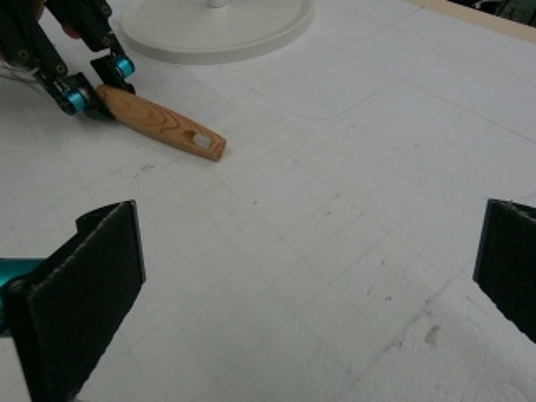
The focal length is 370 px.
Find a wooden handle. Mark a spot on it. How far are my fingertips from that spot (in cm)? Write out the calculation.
Where the fingertips would meet: pixel (297, 221), depth ≈ 11.2 cm
Wooden handle: pixel (144, 116), depth ≈ 26.3 cm
Forward = object depth − fingertip depth = 26.3 − 11.2 = 15.1 cm
Right of the fingertips ≈ -9.9 cm
Down from the fingertips ≈ -6.7 cm
Distance = √(forward² + right² + down²) = √(15.1² + (-9.9)² + (-6.7)²) = 19.3 cm
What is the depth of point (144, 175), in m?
0.248
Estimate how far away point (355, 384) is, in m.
0.156
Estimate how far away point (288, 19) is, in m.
0.363
